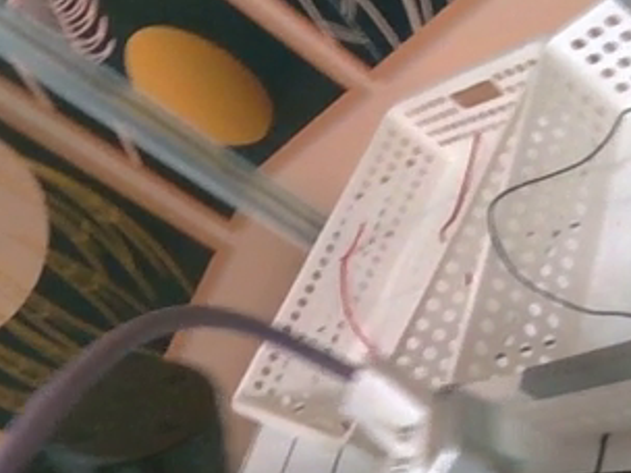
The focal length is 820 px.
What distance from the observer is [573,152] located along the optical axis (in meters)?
0.56

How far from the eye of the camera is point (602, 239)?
1.775ft

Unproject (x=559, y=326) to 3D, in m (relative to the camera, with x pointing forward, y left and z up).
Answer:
(0.501, -0.152, -0.056)

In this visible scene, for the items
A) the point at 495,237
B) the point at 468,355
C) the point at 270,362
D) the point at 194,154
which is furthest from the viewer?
the point at 194,154

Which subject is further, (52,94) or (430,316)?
(52,94)

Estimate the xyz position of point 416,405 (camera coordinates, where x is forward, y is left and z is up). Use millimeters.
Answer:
(258, -32, -54)

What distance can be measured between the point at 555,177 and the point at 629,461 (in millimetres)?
207

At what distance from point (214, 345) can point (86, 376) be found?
0.71m

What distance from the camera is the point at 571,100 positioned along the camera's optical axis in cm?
58.4

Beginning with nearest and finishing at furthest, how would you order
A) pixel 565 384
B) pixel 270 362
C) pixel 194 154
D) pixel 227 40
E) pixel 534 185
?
pixel 565 384 → pixel 534 185 → pixel 270 362 → pixel 227 40 → pixel 194 154

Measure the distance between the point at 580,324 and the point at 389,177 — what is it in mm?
340

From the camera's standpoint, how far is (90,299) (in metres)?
0.93

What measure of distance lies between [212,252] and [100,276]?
144 mm

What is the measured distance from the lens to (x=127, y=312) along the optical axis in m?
0.94

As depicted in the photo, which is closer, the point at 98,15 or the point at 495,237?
the point at 495,237

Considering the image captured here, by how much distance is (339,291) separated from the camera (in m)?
0.79

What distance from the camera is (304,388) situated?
0.76 meters

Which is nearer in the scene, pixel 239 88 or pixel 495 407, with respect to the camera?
pixel 495 407

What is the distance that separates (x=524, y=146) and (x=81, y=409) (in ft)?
1.21

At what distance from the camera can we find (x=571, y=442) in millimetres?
460

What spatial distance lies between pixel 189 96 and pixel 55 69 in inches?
6.06

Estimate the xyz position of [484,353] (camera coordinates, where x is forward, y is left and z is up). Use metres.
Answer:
(0.467, -0.098, -0.068)

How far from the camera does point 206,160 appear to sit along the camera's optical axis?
1.03 metres
